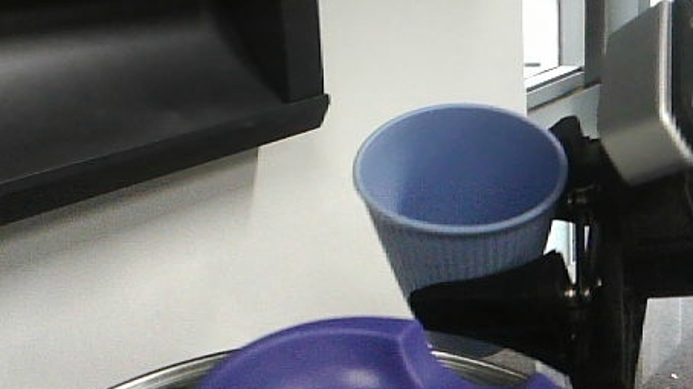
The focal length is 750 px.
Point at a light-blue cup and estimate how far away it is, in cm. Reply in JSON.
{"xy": [460, 180], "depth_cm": 36.8}
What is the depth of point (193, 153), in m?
0.448
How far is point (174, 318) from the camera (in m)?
0.536
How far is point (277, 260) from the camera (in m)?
0.604
